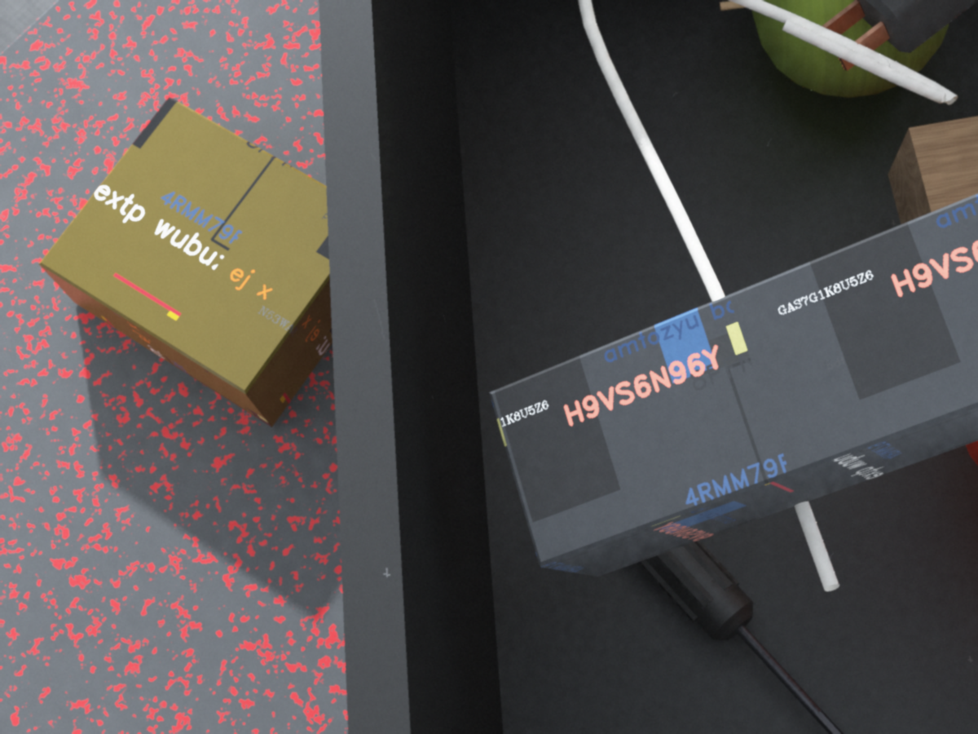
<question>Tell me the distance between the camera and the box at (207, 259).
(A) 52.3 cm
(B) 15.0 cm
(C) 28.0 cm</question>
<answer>A</answer>
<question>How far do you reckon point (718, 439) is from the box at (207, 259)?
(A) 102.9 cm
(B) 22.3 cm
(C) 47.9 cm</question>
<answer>B</answer>
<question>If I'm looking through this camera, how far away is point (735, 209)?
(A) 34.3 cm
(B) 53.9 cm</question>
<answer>B</answer>
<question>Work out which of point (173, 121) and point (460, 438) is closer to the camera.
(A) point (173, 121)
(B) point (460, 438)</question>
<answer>B</answer>
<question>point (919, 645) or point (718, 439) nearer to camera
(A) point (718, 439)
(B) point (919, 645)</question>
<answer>A</answer>
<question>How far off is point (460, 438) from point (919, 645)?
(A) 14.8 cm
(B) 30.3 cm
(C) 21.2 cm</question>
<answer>A</answer>
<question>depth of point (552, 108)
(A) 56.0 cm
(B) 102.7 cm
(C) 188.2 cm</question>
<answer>A</answer>
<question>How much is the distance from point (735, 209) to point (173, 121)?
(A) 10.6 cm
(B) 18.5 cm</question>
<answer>B</answer>
